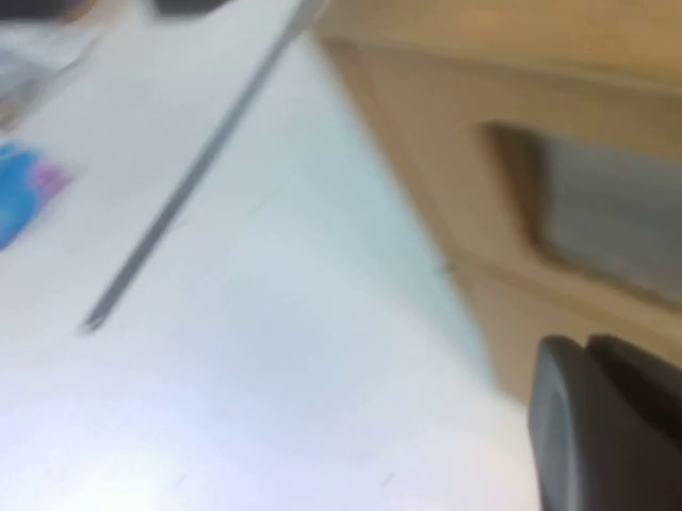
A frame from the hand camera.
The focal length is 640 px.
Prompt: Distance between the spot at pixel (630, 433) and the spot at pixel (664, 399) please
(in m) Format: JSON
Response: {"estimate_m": 0.024}

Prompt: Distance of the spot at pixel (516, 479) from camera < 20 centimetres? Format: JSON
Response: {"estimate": false}

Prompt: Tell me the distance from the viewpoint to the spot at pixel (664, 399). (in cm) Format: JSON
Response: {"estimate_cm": 8.2}

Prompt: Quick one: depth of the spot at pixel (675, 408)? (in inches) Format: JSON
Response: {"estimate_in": 3.1}

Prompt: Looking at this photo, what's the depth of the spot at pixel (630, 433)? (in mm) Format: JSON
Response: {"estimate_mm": 62}

